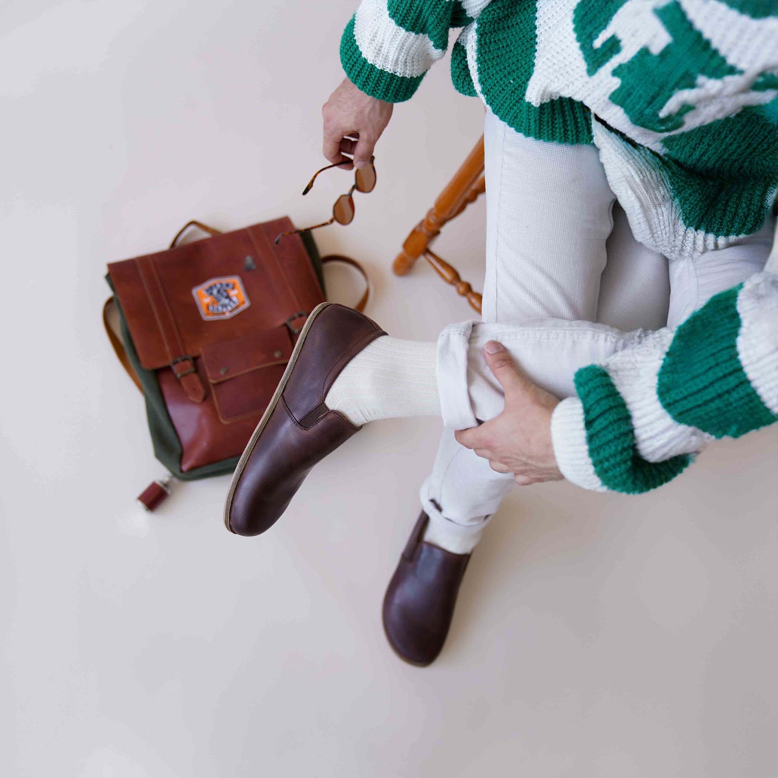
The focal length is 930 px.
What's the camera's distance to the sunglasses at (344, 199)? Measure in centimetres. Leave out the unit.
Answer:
125
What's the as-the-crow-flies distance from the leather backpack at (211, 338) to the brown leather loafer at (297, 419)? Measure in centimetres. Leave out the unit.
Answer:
35
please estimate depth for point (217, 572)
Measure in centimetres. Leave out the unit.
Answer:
132
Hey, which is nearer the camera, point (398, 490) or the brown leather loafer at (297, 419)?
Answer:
brown leather loafer at (297, 419)
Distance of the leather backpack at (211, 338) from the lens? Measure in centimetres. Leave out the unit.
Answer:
133
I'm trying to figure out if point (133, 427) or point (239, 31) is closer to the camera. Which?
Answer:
point (133, 427)
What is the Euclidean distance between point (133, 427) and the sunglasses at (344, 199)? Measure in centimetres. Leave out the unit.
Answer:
46
